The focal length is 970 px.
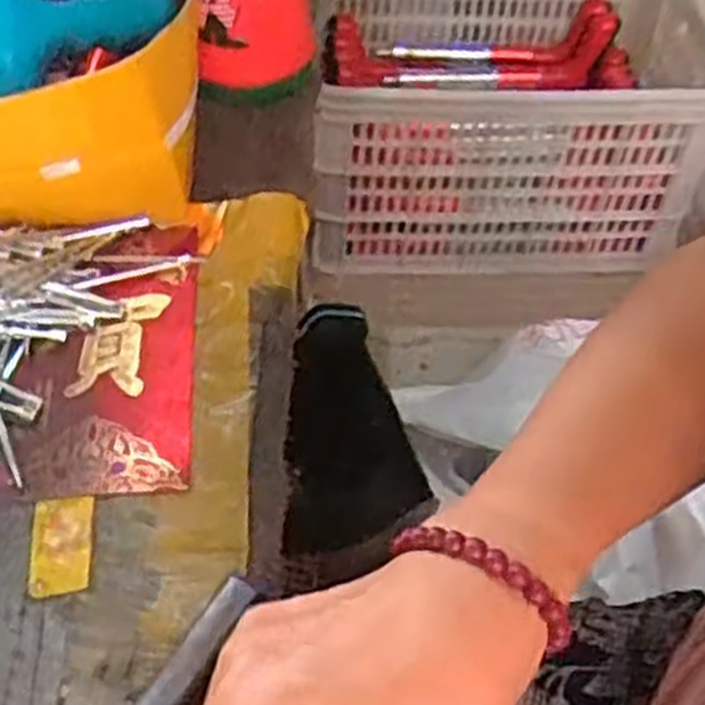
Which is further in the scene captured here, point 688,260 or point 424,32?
point 424,32

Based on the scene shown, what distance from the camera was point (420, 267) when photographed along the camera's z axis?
4.291 ft

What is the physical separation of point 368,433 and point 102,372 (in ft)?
1.350

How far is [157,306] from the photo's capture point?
0.489 meters

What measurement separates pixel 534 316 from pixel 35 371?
39.14 inches

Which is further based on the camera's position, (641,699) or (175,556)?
(641,699)

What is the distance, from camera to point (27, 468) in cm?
43.2

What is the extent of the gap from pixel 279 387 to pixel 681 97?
2.700 feet

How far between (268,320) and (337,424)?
1.204 ft

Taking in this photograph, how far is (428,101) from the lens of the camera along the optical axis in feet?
3.645

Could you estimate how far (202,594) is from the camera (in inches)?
15.29

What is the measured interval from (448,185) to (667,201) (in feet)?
0.922

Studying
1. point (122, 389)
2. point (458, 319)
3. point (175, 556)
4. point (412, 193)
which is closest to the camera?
point (175, 556)

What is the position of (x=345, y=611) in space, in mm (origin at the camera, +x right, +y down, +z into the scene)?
(-2, 82, 303)

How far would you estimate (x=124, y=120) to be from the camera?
0.480m

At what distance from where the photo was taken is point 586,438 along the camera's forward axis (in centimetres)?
34.7

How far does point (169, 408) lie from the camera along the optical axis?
0.451m

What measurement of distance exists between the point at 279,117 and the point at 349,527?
0.345m

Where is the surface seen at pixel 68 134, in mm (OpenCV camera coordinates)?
(-138, -106, 474)

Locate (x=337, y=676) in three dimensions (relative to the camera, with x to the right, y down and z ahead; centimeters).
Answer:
(-0.4, 9.6, 28.4)

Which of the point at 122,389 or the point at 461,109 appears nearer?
the point at 122,389

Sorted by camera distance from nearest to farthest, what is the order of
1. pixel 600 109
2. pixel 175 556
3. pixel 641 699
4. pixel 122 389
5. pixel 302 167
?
1. pixel 175 556
2. pixel 122 389
3. pixel 641 699
4. pixel 302 167
5. pixel 600 109

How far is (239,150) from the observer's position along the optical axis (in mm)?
562
